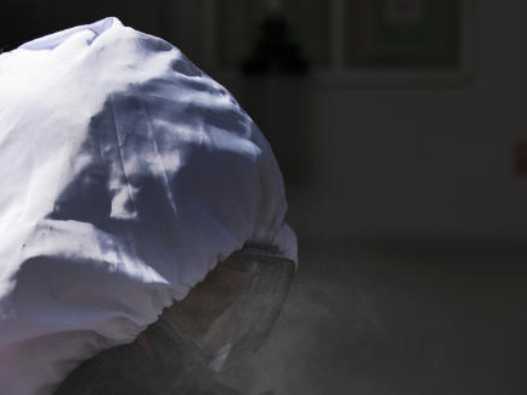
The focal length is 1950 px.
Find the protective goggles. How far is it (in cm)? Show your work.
Location: (232, 306)
Opposite edges: (192, 344), (288, 258)
Size in the image = √((288 - 192)² + (344 - 258)²) = 129 px
Actual size ≈ 8.7 cm
Distance = focal length × actual size / size in the image = 1950 × 8.7 / 129 = 131.5 cm
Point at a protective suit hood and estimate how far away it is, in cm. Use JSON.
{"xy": [57, 244], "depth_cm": 115.2}
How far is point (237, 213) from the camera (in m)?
1.239
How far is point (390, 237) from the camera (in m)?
2.248
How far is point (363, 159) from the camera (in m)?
2.237
